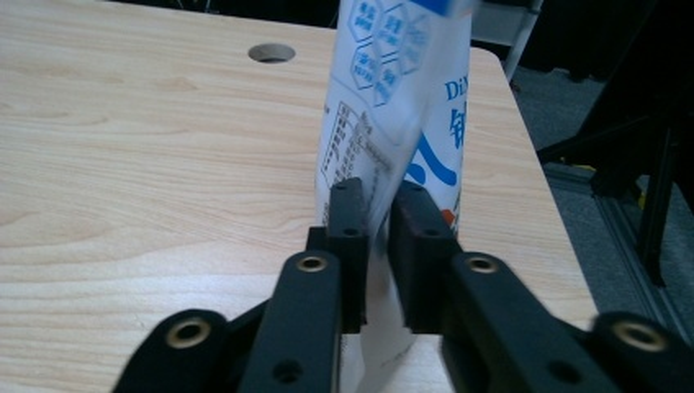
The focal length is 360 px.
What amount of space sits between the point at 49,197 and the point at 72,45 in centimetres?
22.9

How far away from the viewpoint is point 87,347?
0.16m

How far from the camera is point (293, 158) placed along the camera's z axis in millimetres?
259

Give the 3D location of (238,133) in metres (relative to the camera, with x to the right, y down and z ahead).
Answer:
(-0.084, -0.049, 0.275)

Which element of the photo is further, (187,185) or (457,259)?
(187,185)

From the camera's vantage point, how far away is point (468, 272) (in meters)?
0.07

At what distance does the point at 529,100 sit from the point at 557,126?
19.3cm

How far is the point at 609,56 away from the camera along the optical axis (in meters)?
1.56

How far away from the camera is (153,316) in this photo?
6.70 inches

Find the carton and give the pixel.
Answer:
(393, 123)

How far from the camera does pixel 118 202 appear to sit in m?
0.22

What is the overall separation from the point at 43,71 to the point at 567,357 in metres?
0.43

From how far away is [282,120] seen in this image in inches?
11.44

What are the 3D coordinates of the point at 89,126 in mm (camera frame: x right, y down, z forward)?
(-196, -53, 269)

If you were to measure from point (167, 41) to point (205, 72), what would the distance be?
8.4 centimetres

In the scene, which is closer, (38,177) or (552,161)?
(38,177)

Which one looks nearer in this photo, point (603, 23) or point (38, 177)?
point (38, 177)

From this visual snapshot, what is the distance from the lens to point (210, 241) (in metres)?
0.20
